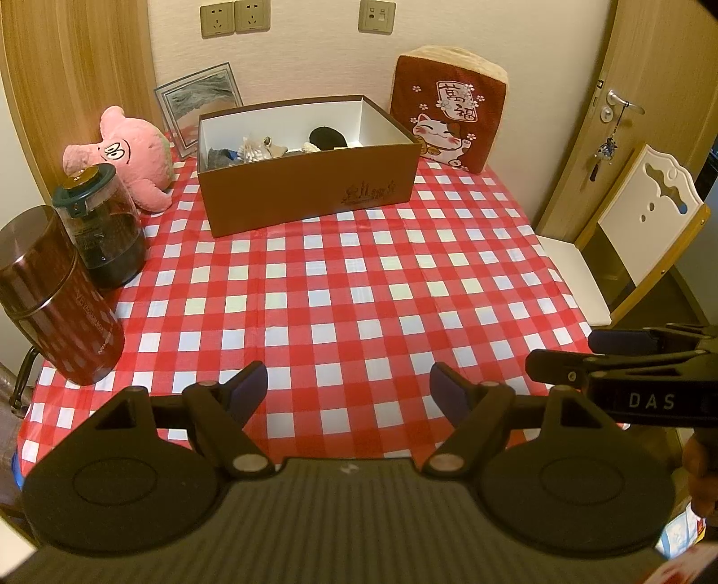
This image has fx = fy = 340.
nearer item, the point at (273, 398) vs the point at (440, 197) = point at (273, 398)
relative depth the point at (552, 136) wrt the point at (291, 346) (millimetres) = 517
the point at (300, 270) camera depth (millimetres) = 458
